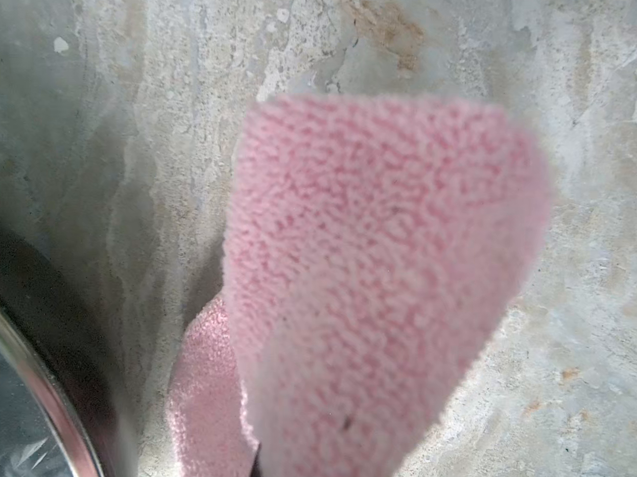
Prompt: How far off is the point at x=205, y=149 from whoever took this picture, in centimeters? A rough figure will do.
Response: ~18cm

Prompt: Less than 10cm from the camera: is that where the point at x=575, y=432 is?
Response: Nope

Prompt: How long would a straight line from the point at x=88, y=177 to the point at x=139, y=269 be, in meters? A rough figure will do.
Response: ~0.06m

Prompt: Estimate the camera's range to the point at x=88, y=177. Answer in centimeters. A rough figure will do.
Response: ~18cm

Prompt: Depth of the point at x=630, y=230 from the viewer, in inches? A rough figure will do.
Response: ~7in

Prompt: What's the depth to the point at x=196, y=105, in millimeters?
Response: ~175mm

